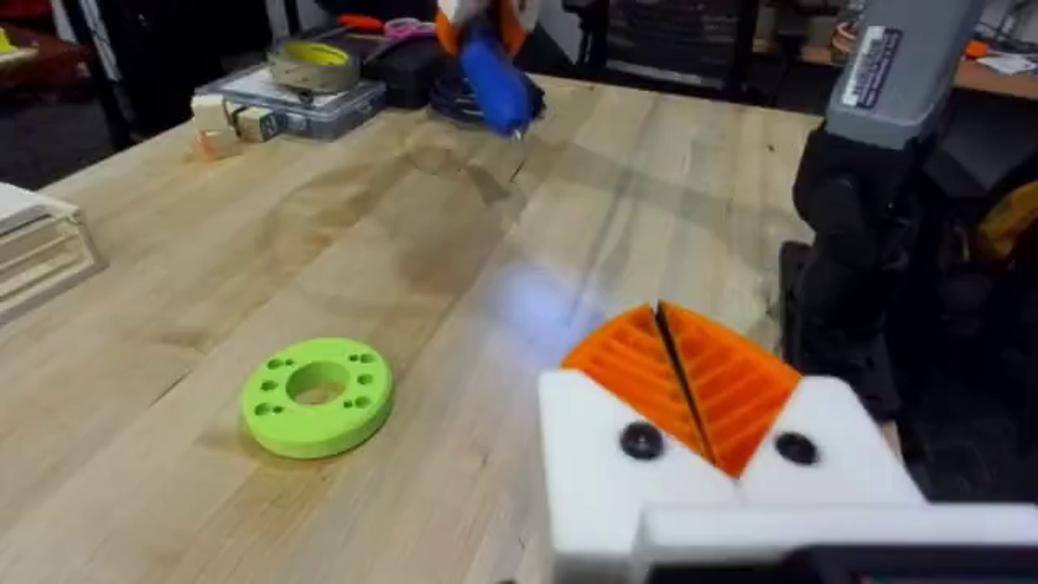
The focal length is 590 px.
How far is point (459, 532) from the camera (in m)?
0.310
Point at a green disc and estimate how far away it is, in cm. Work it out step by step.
Location: (318, 390)
Opposite edges: (242, 399), (391, 399)
Apparent size = 391 - 242 = 149 px
Actual size ≈ 8.7 cm
Depth = focal length · actual size / apparent size = 590 · 8.7 / 149 = 34.4 cm
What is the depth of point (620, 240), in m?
0.547
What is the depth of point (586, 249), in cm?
53.5
